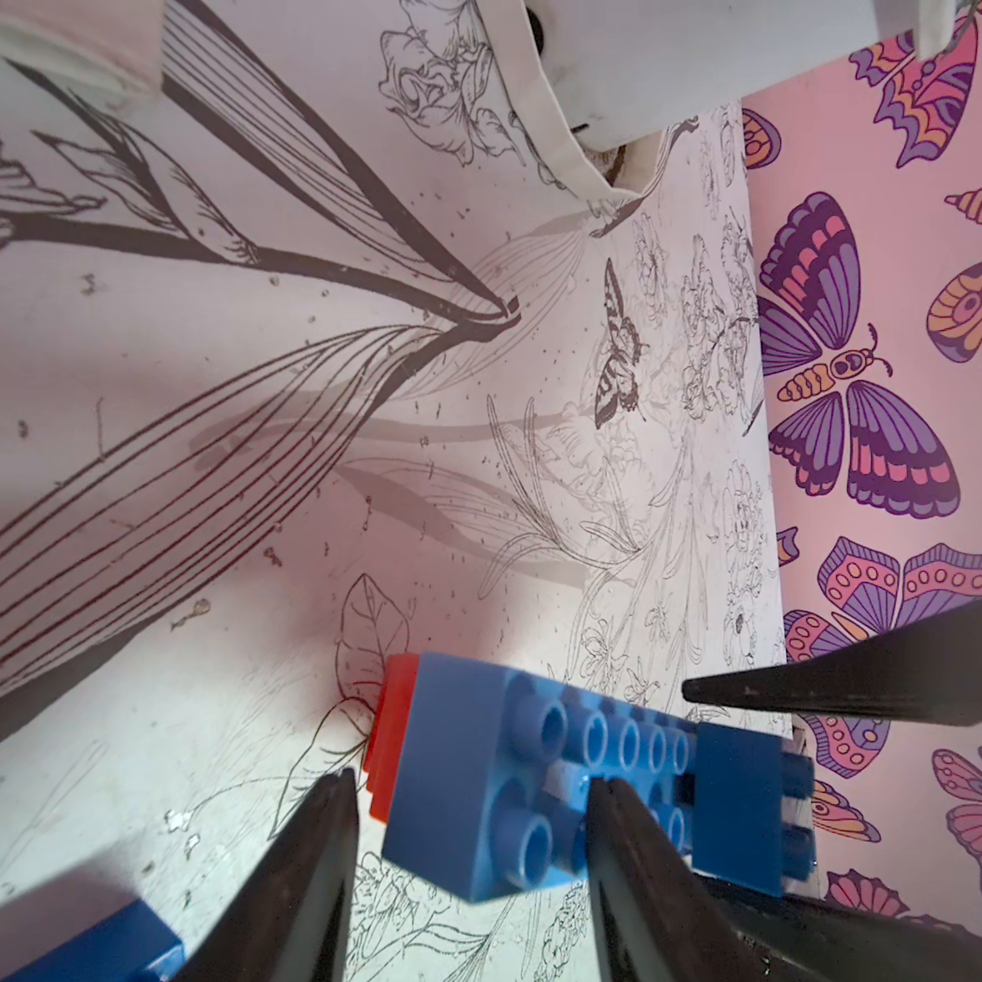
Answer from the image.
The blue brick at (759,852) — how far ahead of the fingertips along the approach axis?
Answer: Looks like 17 mm.
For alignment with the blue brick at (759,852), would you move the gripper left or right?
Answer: That's right.
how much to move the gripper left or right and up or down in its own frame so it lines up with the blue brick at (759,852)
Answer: Go 65 mm right and 39 mm down.
